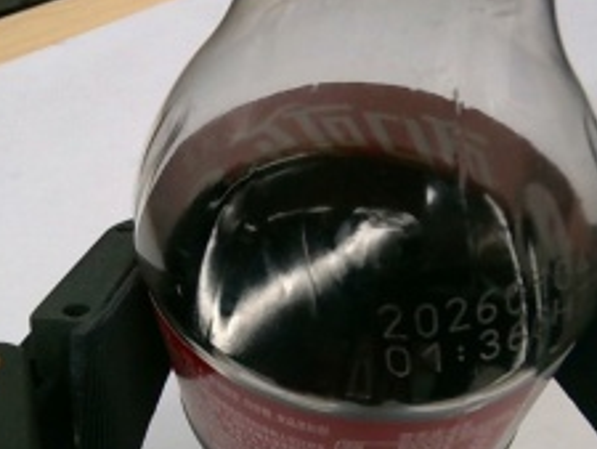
Operator: how far away is the spot at column 72, row 115 from the cola bottle at column 375, row 274
(A) 50.4 centimeters (B) 33.2 centimeters
Robot: (B) 33.2 centimeters
Operator: Give me the depth of the spot at column 181, row 208.
(A) 12.3 centimeters (B) 7.7 centimeters (C) 4.8 centimeters
Robot: (B) 7.7 centimeters
Operator: Distance to the spot at column 72, row 115 exceeds distance to the cola bottle at column 375, row 274 by how much?
(A) 20.6 centimeters (B) 28.9 centimeters (C) 14.6 centimeters
Robot: (B) 28.9 centimeters
Operator: How much is the distance from the spot at column 181, row 208 to the spot at column 431, row 370?
(A) 3.8 centimeters (B) 2.2 centimeters
Robot: (A) 3.8 centimeters
Operator: depth of the spot at column 431, row 370
(A) 6.7 centimeters (B) 26.6 centimeters (C) 13.4 centimeters
Robot: (A) 6.7 centimeters
Operator: What's the 3D distance the spot at column 250, row 375 to the spot at column 386, row 221?
Robot: 2.5 centimeters
